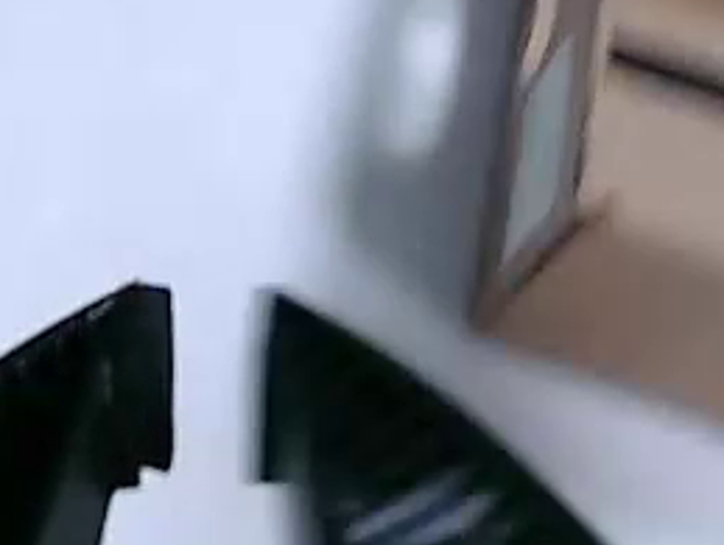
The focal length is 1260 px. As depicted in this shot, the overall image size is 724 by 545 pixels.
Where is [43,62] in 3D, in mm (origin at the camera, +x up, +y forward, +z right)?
(53, 312, -81)

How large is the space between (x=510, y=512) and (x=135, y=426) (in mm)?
40

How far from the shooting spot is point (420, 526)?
97 millimetres

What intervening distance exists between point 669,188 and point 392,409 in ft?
0.87

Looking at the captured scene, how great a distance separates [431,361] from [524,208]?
0.142ft

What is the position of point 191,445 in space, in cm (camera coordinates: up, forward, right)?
(-3.7, 27.4, -3.7)

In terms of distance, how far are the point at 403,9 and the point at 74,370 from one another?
26.8 cm

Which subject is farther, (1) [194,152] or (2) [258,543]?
(1) [194,152]

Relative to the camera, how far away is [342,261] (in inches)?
12.31

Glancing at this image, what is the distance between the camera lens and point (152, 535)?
0.859ft

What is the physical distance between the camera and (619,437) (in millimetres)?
314

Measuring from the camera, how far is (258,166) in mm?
319

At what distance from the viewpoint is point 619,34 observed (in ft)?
1.27

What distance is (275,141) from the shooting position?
1.067 feet

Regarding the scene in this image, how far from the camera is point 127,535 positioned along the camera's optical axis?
260 millimetres

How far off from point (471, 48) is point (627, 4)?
0.06m

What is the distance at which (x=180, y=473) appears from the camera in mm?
270

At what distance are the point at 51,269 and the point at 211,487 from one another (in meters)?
0.06

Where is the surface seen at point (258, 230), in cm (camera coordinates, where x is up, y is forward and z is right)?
(1.0, 30.9, -2.5)
